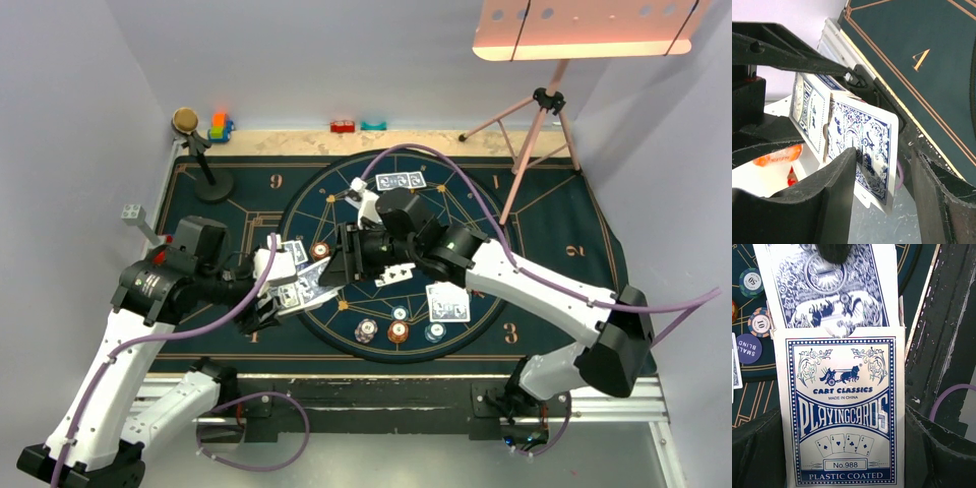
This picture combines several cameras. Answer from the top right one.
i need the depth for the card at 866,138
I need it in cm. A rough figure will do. 14 centimeters
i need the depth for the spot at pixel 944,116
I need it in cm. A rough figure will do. 36 centimeters
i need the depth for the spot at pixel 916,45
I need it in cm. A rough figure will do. 39 centimeters
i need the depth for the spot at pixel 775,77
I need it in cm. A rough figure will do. 65 centimeters
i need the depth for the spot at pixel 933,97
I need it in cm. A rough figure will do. 37 centimeters
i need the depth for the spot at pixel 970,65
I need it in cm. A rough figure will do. 31 centimeters
